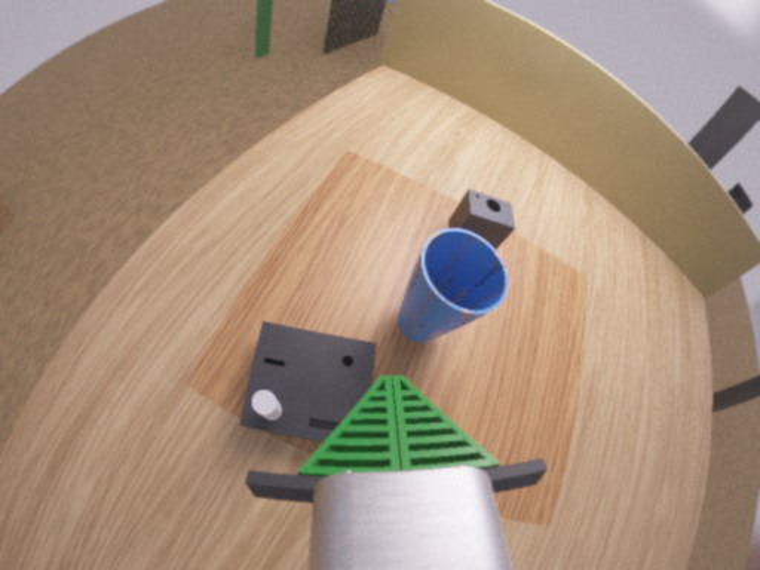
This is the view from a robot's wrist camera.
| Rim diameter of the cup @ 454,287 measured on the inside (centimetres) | 7.2 centimetres |
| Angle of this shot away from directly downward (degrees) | 30 degrees |
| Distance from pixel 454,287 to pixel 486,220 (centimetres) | 9.8 centimetres |
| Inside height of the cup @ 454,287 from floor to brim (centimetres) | 11.0 centimetres |
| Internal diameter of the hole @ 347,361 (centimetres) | 1.0 centimetres |
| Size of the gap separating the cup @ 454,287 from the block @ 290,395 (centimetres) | 3.6 centimetres |
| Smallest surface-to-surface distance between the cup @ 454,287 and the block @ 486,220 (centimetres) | 8.2 centimetres |
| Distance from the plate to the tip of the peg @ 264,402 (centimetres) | 6.0 centimetres |
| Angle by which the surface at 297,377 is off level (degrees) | 0 degrees |
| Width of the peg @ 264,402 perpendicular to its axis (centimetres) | 1.6 centimetres |
